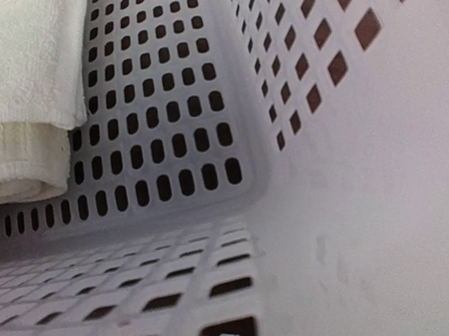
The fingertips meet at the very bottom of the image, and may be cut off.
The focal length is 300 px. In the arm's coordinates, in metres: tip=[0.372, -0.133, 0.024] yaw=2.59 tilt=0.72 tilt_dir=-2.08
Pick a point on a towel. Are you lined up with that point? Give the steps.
Towel: at (39, 21)
Where the gripper would land, going straight down: (241, 317)
Gap right in the picture ~ -0.086 m
Gap up in the picture ~ 0.115 m
Picture right, in the arm's axes = (cos(yaw), sin(yaw)) = (cos(2.59), sin(2.59)) = (-0.852, 0.524)
Picture up, in the arm's axes = (-sin(yaw), cos(yaw)) = (-0.524, -0.852)
Move = gap right * picture right + gap up * picture up = -0.086 * (-0.852, 0.524) + 0.115 * (-0.524, -0.852) = (0.013, -0.143) m
Goal = tip + move = (0.372, -0.133) + (0.013, -0.143) = (0.385, -0.276) m
Distance to move = sqrt(0.013**2 + (-0.143)**2) = 0.144 m
Lined up (within 0.02 m)? 0.144 >= 0.02, so no
